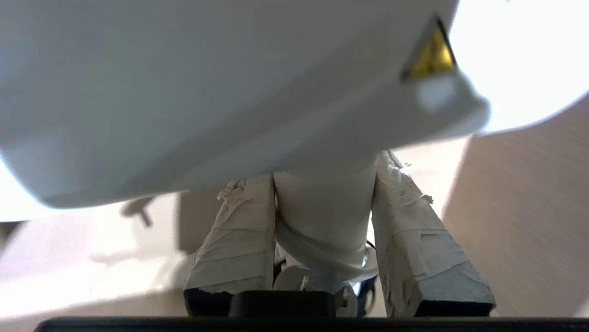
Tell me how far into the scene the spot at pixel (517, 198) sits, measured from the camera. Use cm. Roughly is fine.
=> about 19 cm
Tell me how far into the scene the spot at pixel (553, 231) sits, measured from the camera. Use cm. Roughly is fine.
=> about 17 cm
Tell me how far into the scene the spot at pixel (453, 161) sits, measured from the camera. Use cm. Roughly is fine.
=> about 23 cm
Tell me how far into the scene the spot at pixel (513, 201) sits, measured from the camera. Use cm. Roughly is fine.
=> about 19 cm
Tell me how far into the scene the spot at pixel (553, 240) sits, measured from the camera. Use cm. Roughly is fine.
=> about 17 cm
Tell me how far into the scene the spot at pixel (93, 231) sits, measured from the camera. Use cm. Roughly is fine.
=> about 20 cm
